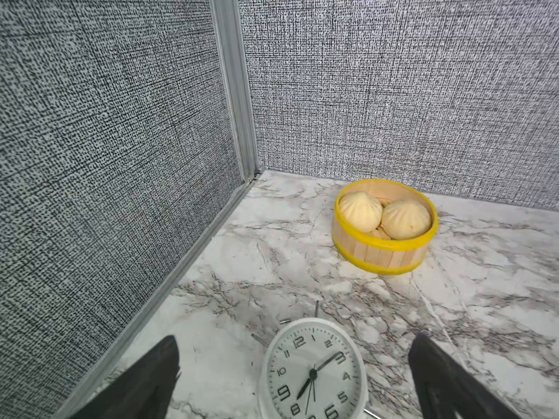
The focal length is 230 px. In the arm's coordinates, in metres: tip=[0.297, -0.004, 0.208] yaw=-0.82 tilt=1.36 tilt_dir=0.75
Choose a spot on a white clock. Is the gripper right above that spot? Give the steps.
White clock: pixel (314, 373)
Going straight down, the gripper lands: below the picture
Offset right in the picture ≈ 0.020 m
Offset up in the picture ≈ 0.048 m
Picture right, in the arm's axes = (cos(yaw), sin(yaw)) = (cos(-0.82), sin(-0.82)) = (0.682, -0.731)
Picture up, in the arm's axes = (-sin(yaw), cos(yaw)) = (0.731, 0.682)
Move = offset right · picture right + offset up · picture up = 0.020 · (0.682, -0.731) + 0.048 · (0.731, 0.682) = (0.049, 0.018) m
New position = tip + move = (0.297, -0.004) + (0.049, 0.018) = (0.346, 0.014) m
Distance to move = √(0.049² + 0.018²) = 0.052 m
Lined up (within 0.02 m)? 0.052 ≥ 0.02, so no
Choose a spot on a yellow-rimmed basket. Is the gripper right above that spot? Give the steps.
Yellow-rimmed basket: pixel (381, 256)
Going straight down, the gripper lands: below the picture
Offset right in the picture ≈ 0.133 m
Offset up in the picture ≈ 0.192 m
Picture right, in the arm's axes = (cos(yaw), sin(yaw)) = (cos(-0.82), sin(-0.82)) = (0.682, -0.731)
Picture up, in the arm's axes = (-sin(yaw), cos(yaw)) = (0.731, 0.682)
Move = offset right · picture right + offset up · picture up = 0.133 · (0.682, -0.731) + 0.192 · (0.731, 0.682) = (0.231, 0.034) m
New position = tip + move = (0.297, -0.004) + (0.231, 0.034) = (0.528, 0.030) m
Distance to move = √(0.231² + 0.034²) = 0.233 m
Lined up (within 0.02 m)? 0.233 ≥ 0.02, so no
